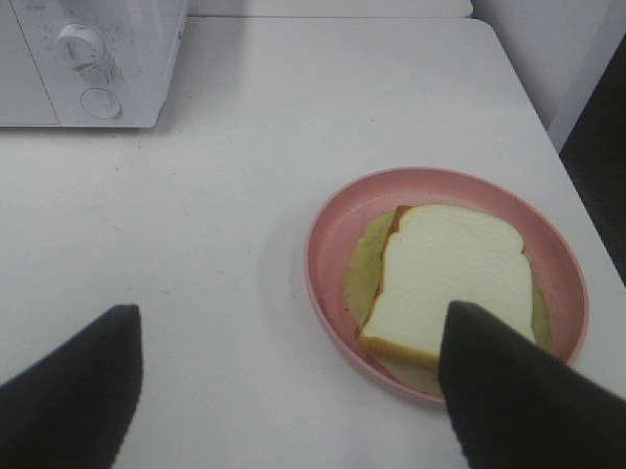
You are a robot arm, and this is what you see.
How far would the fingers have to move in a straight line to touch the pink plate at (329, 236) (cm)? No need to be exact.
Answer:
32 cm
